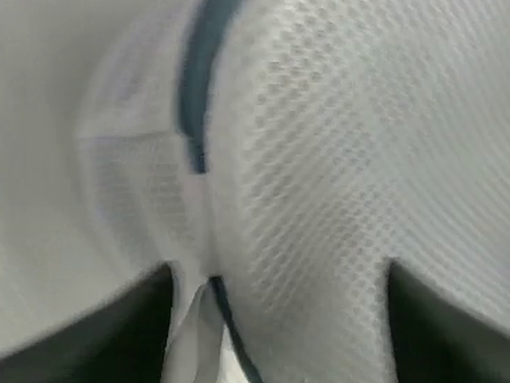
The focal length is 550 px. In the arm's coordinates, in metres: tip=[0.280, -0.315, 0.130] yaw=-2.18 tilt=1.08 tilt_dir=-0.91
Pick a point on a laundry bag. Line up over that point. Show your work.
Laundry bag: pixel (386, 145)
Where the gripper would land: (274, 271)
Offset right in the image ≈ 0.029 m
Offset up in the image ≈ 0.036 m
Image right, in the arm's axes = (cos(yaw), sin(yaw)) = (cos(-2.18), sin(-2.18)) = (-0.572, -0.820)
Image up, in the arm's axes = (-sin(yaw), cos(yaw)) = (0.820, -0.572)
Move = offset right × image right + offset up × image up = 0.029 × (-0.572, -0.820) + 0.036 × (0.820, -0.572) = (0.013, -0.044) m
Goal = tip + move = (0.280, -0.315) + (0.013, -0.044) = (0.293, -0.359) m
Distance to move = √(0.013² + (-0.044)²) = 0.046 m
Lined up before the move (within 0.02 m)? 0.046 ≥ 0.02, so no
